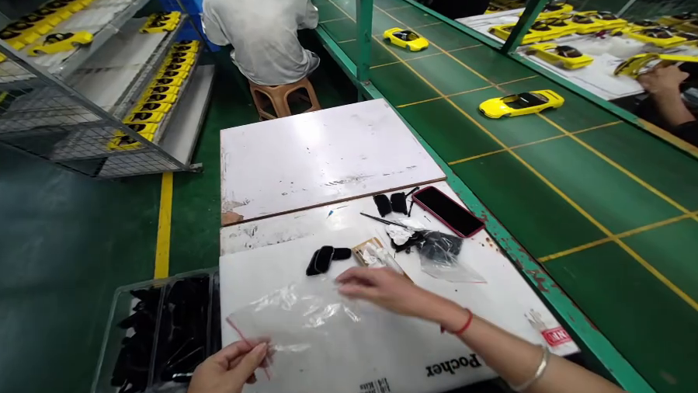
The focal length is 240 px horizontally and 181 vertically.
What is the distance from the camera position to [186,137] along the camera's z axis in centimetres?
158.0

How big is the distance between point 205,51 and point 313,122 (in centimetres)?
216.1

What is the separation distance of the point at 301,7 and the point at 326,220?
1.351 meters

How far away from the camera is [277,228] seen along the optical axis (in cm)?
60.0

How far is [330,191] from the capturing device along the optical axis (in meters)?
0.652

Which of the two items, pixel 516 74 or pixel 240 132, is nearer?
pixel 240 132

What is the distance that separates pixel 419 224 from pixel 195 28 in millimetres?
2532

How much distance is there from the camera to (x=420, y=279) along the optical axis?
531 mm

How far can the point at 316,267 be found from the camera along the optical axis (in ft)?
1.781

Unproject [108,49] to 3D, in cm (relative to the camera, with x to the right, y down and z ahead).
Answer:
(-150.6, -121.1, 125.7)

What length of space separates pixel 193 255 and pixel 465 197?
4.559 feet

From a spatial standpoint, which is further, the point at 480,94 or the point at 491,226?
the point at 480,94

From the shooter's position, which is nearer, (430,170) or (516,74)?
(430,170)

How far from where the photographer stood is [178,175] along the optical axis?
5.294 feet

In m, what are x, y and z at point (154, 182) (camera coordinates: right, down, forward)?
(-1.335, -0.125, 1.555)

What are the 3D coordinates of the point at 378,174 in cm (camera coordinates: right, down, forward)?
(8.0, -8.2, 67.0)

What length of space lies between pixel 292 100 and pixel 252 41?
71.3 centimetres

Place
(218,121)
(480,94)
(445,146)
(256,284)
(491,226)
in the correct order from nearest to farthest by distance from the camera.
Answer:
1. (256,284)
2. (491,226)
3. (445,146)
4. (480,94)
5. (218,121)

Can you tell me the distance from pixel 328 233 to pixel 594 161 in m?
0.809

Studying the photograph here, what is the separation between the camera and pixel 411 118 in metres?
0.813

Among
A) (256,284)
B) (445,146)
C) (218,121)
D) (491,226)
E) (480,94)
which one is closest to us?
(256,284)

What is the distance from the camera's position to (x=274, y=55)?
1103 mm

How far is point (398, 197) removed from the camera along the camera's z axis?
63.6 cm
